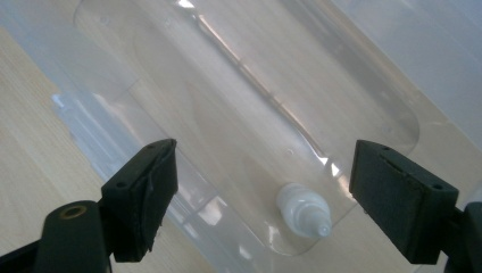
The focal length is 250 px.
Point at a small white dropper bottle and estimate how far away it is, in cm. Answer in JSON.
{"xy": [305, 216], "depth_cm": 15.1}
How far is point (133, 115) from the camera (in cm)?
22.2
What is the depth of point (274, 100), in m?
0.222
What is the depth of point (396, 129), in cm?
22.0
